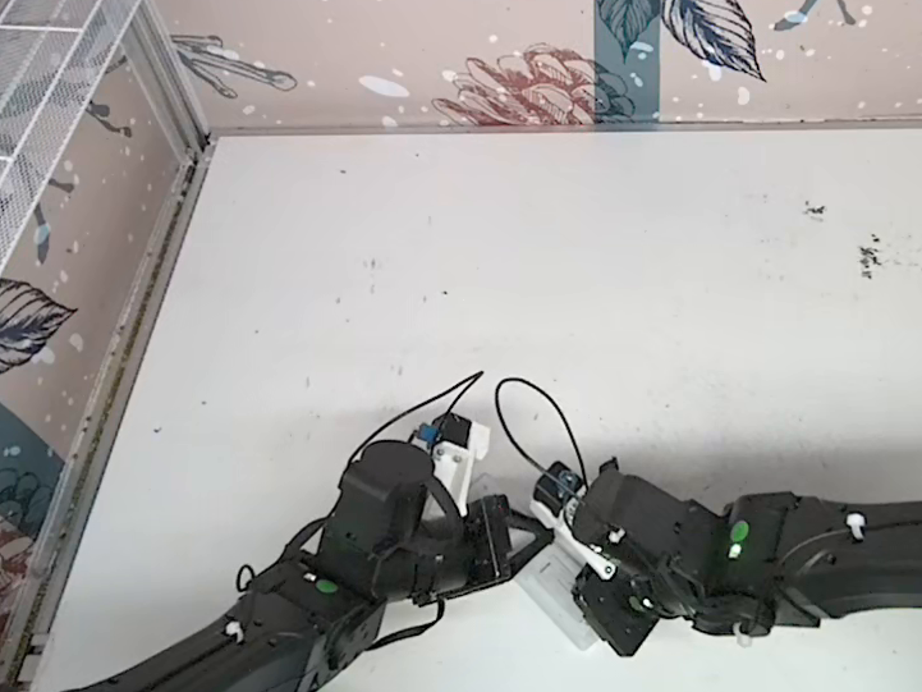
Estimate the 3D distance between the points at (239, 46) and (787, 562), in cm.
95.1
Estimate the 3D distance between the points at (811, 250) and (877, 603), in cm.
59.8
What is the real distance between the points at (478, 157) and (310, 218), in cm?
23.0
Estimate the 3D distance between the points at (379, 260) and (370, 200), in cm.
11.0
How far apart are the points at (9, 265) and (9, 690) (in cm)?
36.7
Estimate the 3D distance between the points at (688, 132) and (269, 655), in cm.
87.3
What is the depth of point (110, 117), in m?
1.120
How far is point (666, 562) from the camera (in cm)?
63.8
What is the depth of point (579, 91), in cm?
125.9
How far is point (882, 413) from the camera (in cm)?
97.3
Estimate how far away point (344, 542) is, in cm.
68.2
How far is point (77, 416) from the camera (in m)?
1.035
